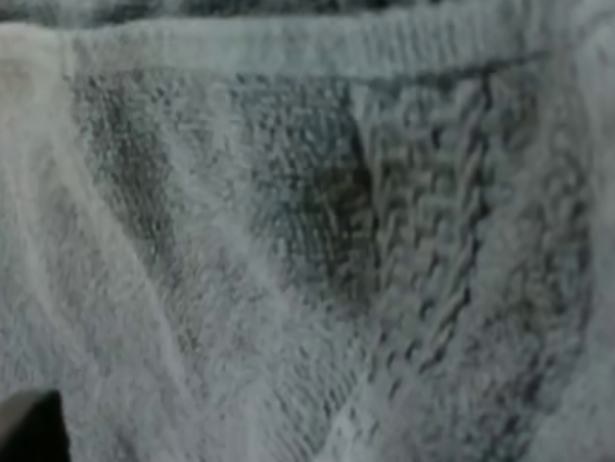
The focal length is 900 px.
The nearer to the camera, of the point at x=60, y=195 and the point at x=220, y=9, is the point at x=220, y=9.
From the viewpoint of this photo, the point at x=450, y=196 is 4.5 in away.
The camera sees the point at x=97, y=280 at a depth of 8.3 in.
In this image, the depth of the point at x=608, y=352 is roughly 3.9 in.
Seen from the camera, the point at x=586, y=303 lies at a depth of 4.0 in.
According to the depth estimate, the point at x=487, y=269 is 4.5 in from the camera.
